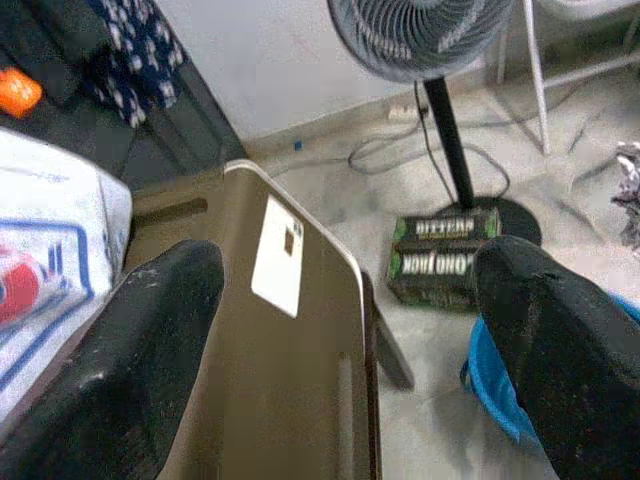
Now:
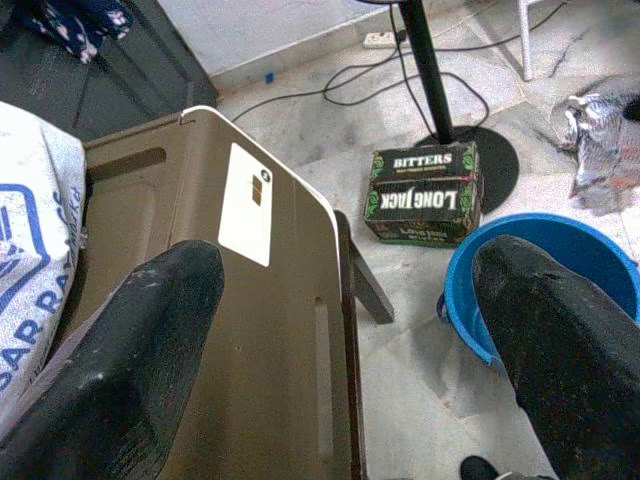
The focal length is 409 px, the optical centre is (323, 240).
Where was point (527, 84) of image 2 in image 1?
[546, 158]
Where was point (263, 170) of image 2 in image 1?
[295, 224]
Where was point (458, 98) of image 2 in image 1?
[479, 169]
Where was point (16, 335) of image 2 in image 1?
hidden
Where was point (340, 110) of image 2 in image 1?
[364, 177]
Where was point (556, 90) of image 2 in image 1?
[575, 163]
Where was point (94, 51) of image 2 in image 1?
[143, 117]
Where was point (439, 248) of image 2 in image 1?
[461, 315]
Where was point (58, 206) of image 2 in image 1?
[106, 246]
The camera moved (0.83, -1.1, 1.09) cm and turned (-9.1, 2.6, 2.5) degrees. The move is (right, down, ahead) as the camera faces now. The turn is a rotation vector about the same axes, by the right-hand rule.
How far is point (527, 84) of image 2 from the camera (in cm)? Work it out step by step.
Match in image 1: (546, 158)
Lens distortion: small
Without the rotation = (546, 158) rotated by (9.1, -2.6, -2.5) degrees = (527, 81)
Parallax in y = 81 − 84 = -3 px, too small to triangulate
Depth by eye ≈ 105.1 cm
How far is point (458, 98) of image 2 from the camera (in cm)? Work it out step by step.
Match in image 1: (479, 169)
Lens distortion: small
Without the rotation = (479, 169) rotated by (9.1, -2.6, -2.5) degrees = (459, 95)
Parallax in y = 95 − 98 = -3 px, too small to triangulate
Depth by eye ≈ 110.0 cm
